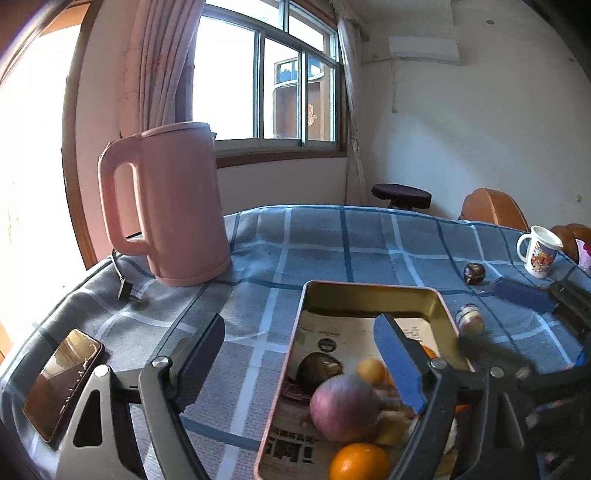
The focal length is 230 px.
What's the depth to the spot at (414, 167)? (Unit: cm) A rough figure will do. -> 217 centimeters or so.
What's the depth to the spot at (282, 314)? (Unit: cm) A rough figure will do. -> 26 centimeters or so.
What's the depth to the spot at (380, 187)? (Unit: cm) A rough figure will do. -> 205 centimeters or so.
What's the depth to the spot at (391, 273)? (Unit: cm) A rough figure will do. -> 33 centimeters or so.
